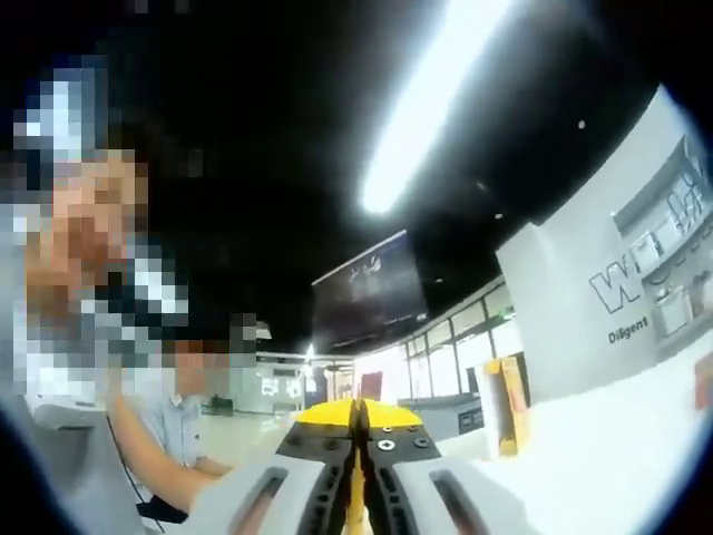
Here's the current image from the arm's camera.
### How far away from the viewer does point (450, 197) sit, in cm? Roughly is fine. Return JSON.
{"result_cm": 228}

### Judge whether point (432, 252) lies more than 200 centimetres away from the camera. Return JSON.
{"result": true}

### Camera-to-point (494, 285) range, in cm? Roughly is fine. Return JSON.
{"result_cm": 338}

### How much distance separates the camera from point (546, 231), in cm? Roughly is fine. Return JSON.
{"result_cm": 218}

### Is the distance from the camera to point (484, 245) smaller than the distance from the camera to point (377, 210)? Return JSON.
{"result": false}

